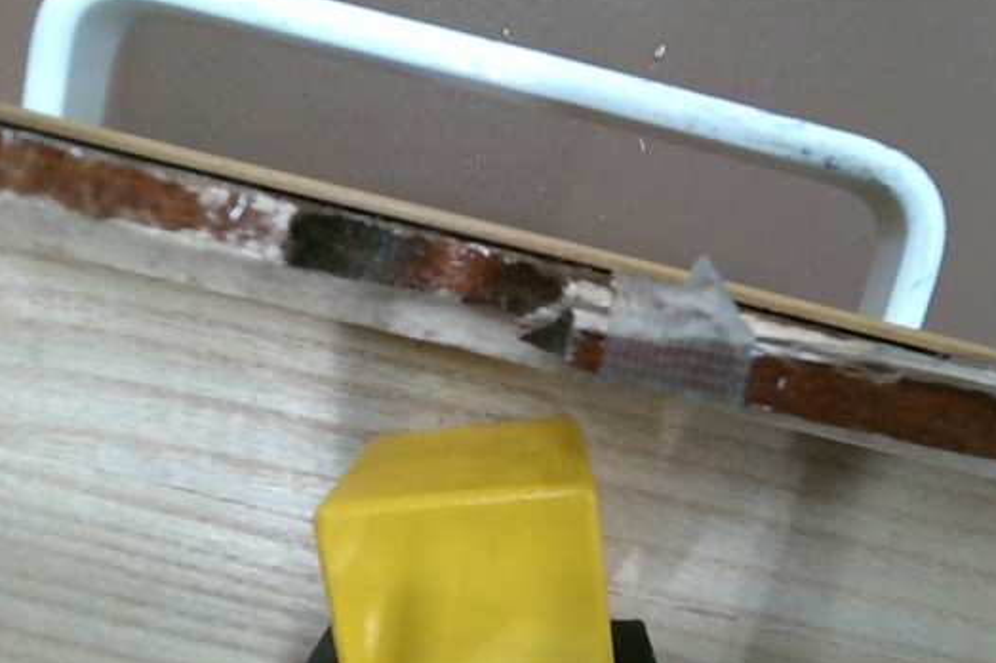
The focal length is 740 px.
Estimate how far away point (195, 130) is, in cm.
26.8
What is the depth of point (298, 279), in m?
0.10
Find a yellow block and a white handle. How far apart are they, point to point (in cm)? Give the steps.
Yellow block: at (461, 545), depth ≈ 12.4 cm
White handle: at (94, 2), depth ≈ 12.4 cm
Offset across the image ≈ 11.1 cm
Depth offset = 12.4 − 12.4 = 0.0 cm
Distance = √(offset across the image² + depth offset²) = √(11.1² + 0.0²) = 11.1 cm
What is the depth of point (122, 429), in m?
0.17
